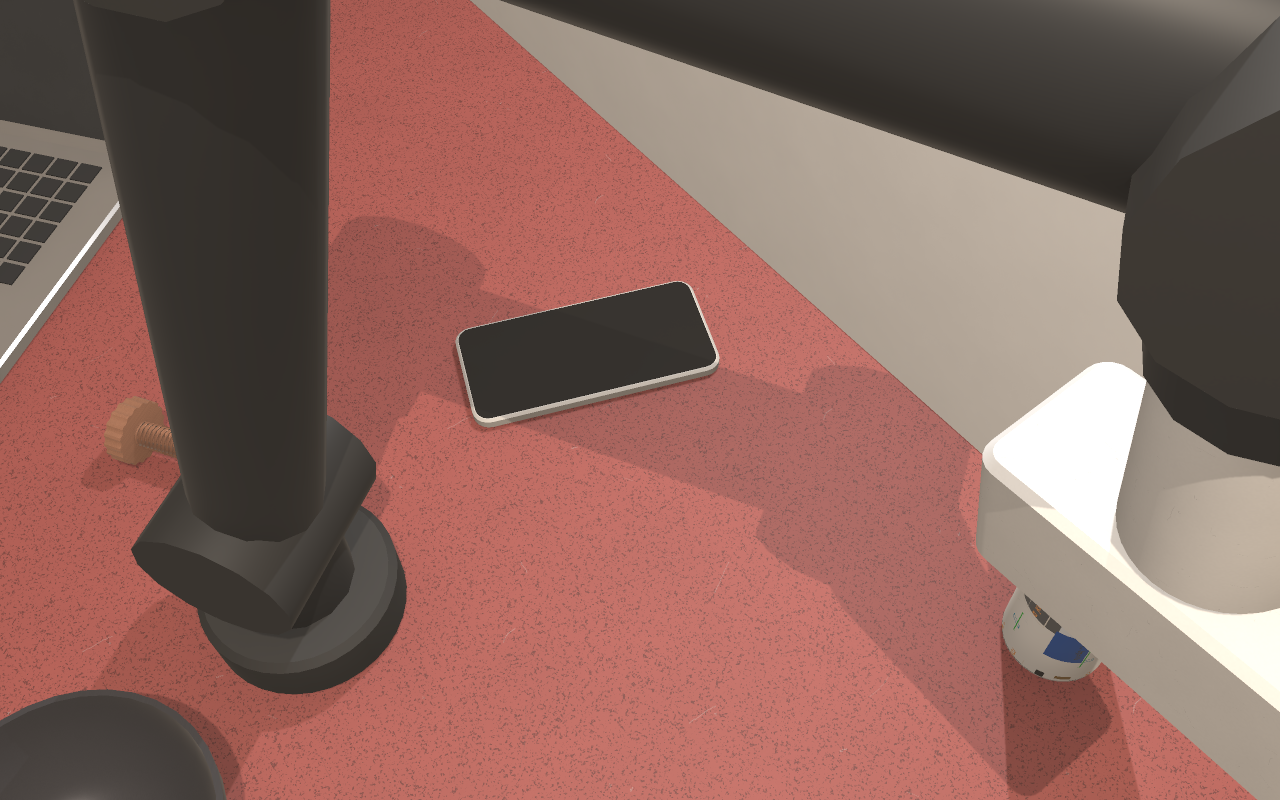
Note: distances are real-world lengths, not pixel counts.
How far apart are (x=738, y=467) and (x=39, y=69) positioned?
557 mm

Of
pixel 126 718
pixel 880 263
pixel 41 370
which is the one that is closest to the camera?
pixel 126 718

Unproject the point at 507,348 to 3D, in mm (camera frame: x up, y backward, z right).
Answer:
(32, -736, -82)

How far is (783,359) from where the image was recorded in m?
0.736

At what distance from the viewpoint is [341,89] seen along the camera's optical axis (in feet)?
2.924

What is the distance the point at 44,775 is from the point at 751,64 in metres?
0.527

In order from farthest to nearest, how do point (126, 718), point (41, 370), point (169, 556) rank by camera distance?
point (41, 370) > point (126, 718) > point (169, 556)

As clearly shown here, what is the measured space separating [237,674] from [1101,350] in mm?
572

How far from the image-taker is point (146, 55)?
27.8cm

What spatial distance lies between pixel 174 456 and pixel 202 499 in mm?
206

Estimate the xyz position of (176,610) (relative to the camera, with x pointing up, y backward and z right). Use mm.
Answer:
(-114, -648, -251)

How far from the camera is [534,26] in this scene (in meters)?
1.237

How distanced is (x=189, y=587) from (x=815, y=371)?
0.377m

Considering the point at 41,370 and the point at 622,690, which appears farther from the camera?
the point at 41,370

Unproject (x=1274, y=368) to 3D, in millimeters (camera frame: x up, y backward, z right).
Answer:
(6, -216, 115)

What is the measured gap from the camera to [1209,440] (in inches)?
10.29

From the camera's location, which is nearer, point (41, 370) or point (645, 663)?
point (645, 663)

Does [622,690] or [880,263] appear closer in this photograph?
[622,690]

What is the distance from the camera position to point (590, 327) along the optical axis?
74.4 cm

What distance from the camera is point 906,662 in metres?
0.621

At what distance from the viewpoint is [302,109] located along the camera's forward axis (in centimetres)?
31.1

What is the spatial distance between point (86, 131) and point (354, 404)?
30.7 cm

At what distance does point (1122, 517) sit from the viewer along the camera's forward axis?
324 mm
